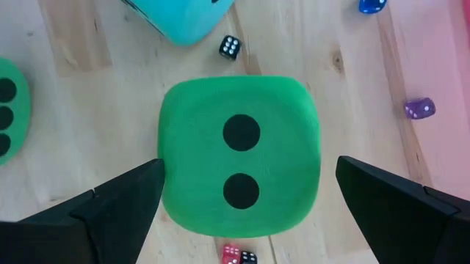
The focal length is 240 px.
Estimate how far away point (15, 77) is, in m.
0.165
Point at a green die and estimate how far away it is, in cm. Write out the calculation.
Location: (239, 127)
Endpoints: (159, 156), (319, 156)
Apparent size = 319 - 159 = 160 px
Actual size ≈ 7.4 cm
Distance = focal length · actual size / apparent size = 240 · 7.4 / 160 = 11.1 cm
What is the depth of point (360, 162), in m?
0.099
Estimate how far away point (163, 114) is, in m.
0.112
